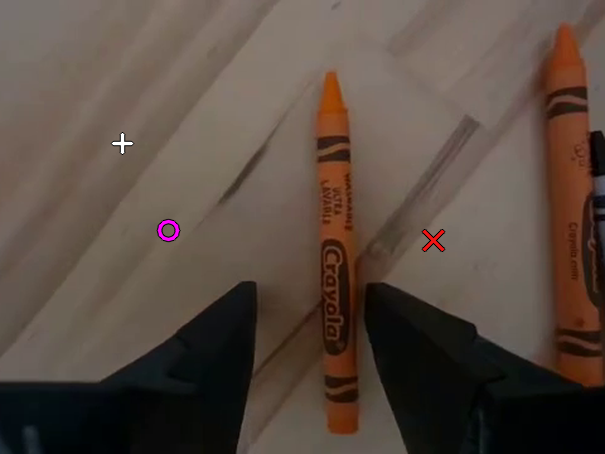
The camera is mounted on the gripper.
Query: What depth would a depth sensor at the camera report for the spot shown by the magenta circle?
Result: Approx. 102 mm.
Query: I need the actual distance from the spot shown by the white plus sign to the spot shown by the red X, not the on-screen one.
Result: Approx. 81 mm.
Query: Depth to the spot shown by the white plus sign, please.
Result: Approx. 101 mm.
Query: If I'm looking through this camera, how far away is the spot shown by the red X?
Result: Approx. 103 mm.
